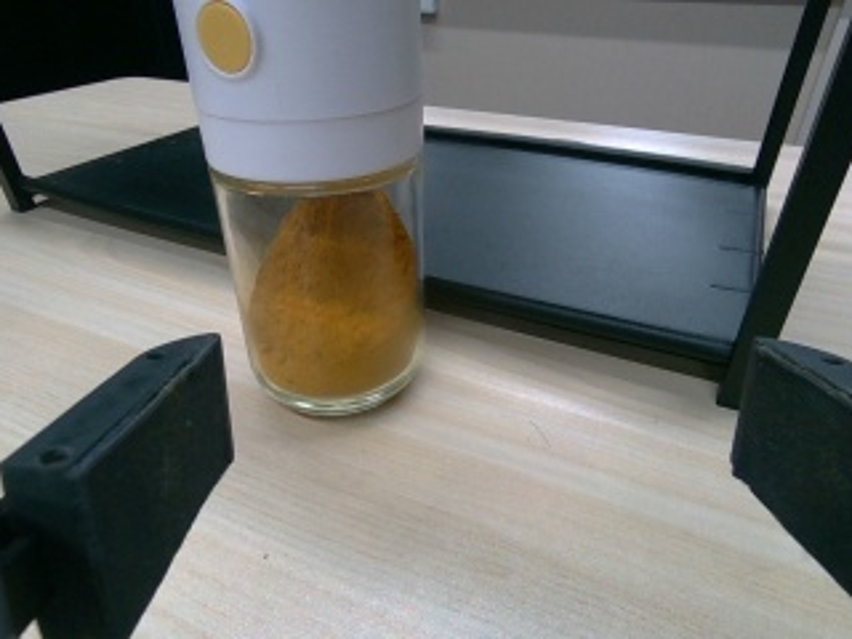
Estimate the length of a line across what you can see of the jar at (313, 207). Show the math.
True size ≈ 7.2 cm
Endpoints: (219, 207), (419, 207)
Size in the image = 419 - 219 = 200 px
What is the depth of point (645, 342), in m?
0.264
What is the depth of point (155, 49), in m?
1.426
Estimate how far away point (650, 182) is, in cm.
44.4
